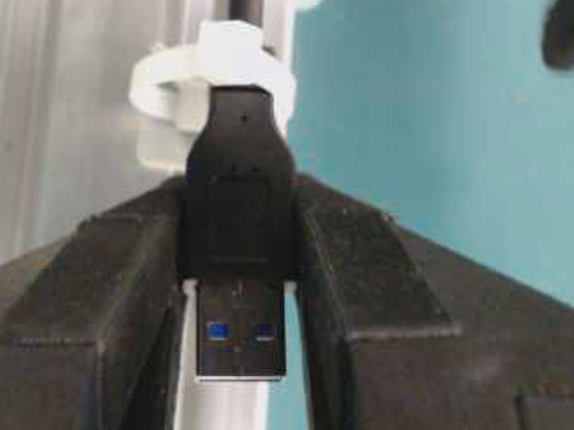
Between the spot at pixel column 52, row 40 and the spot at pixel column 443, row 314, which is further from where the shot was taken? Ranking the spot at pixel column 443, row 314 and the spot at pixel column 52, row 40 by depth, the farther comes out as the spot at pixel column 52, row 40.
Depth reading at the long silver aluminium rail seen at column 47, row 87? The depth of the long silver aluminium rail seen at column 47, row 87 is 18.4 centimeters.
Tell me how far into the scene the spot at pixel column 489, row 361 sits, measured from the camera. The spot at pixel column 489, row 361 is at a depth of 8.1 centimeters.
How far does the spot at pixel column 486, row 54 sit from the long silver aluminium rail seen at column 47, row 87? Going straight from the long silver aluminium rail seen at column 47, row 87 to the spot at pixel column 486, row 54 covers 8.8 centimeters.
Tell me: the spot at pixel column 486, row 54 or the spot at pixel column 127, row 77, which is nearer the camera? Looking at the spot at pixel column 486, row 54 and the spot at pixel column 127, row 77, the camera sits closer to the spot at pixel column 127, row 77.
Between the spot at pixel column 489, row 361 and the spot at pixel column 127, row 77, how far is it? A string stretched from the spot at pixel column 127, row 77 to the spot at pixel column 489, row 361 would measure 11.7 centimeters.
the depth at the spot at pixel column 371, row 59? The distance from the camera to the spot at pixel column 371, row 59 is 21.7 centimeters.
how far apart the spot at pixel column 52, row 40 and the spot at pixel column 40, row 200 The vector from the spot at pixel column 52, row 40 to the spot at pixel column 40, row 200 has a length of 2.8 centimeters.
